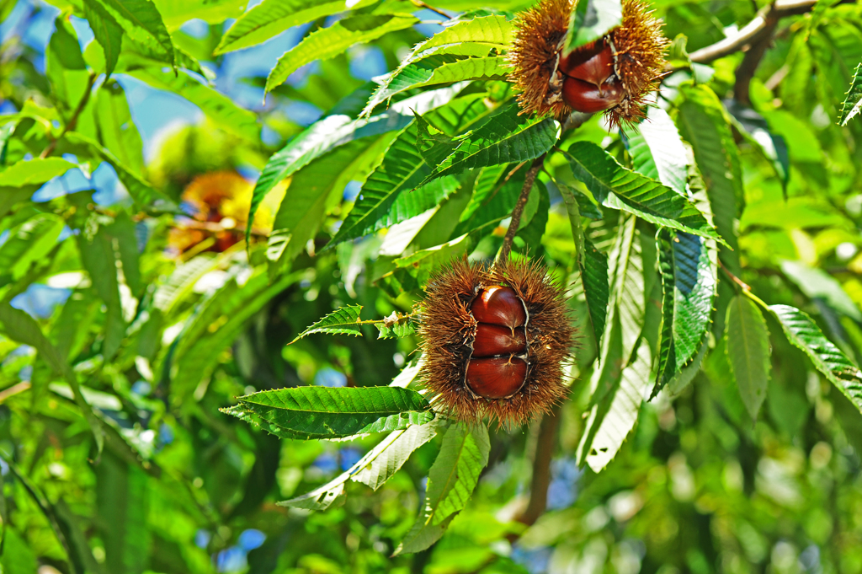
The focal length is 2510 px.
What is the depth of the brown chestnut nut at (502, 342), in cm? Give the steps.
Edges: (475, 339), (525, 345)
Physical span: about 2.4 cm
Span in the image = sqrt((525 - 475)^2 + (345 - 339)^2) = 50 px
Depth = focal length * physical span / span in the image = 2510 * 2.4 / 50 = 120.5 cm
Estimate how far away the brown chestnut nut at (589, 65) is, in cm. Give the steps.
Edges: (559, 63), (613, 63)
Physical span: about 2.5 cm
Span in the image = 613 - 559 = 54 px
Depth = focal length * physical span / span in the image = 2510 * 2.5 / 54 = 116.2 cm
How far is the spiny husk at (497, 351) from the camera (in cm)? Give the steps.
Edges: (498, 261), (499, 425)
Physical span: about 7.8 cm
Span in the image = sqrt((499 - 498)^2 + (425 - 261)^2) = 164 px
Depth = focal length * physical span / span in the image = 2510 * 7.8 / 164 = 119.4 cm
